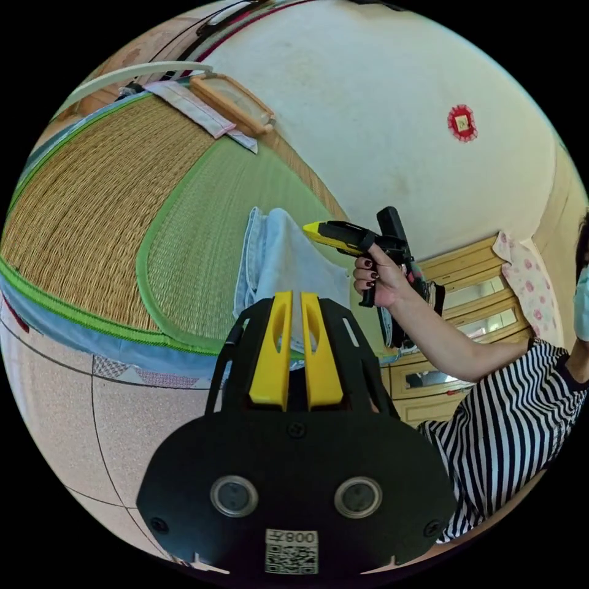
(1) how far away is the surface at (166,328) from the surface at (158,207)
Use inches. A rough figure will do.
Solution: 7
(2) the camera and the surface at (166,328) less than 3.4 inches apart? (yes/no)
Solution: no
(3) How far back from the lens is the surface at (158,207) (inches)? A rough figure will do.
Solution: 7
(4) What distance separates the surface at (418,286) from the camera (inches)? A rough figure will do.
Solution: 43
